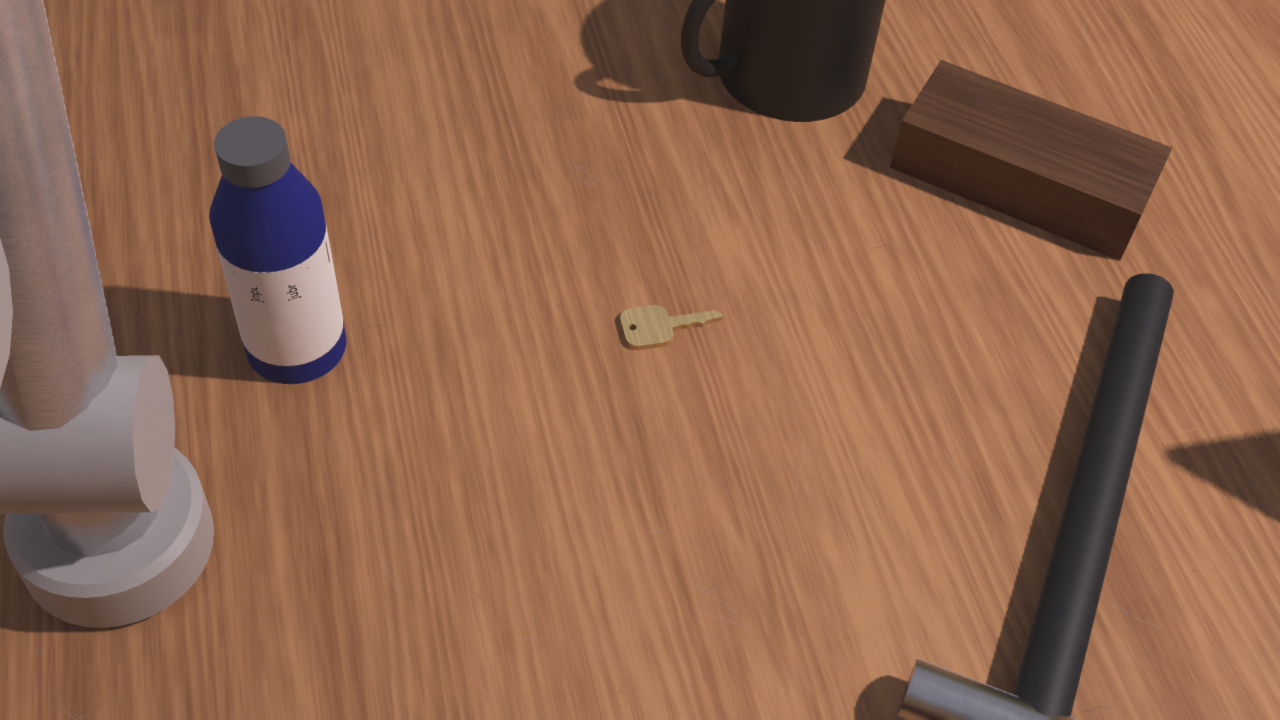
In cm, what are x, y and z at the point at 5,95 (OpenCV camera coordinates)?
(-20.9, -8.7, 48.1)

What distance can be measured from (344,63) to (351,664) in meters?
0.386

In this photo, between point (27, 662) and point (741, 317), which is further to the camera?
point (741, 317)

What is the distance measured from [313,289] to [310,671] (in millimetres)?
173

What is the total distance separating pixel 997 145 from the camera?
78.9cm

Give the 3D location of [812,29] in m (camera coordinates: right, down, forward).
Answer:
(0.094, -0.179, 0.792)

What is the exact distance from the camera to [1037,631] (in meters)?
0.631

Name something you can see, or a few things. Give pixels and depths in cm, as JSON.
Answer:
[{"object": "block", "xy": [1029, 158], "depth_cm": 78.4}]

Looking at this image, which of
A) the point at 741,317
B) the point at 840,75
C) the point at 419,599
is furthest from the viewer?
the point at 840,75

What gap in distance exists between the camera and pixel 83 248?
53.1 cm

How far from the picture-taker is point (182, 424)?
0.698 metres

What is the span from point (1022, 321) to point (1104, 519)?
137 mm

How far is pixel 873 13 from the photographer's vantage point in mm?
802

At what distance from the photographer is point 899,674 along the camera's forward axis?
63.7cm

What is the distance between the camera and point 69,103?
32.54 inches

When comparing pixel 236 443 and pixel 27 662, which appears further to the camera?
pixel 236 443

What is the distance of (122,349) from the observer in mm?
723
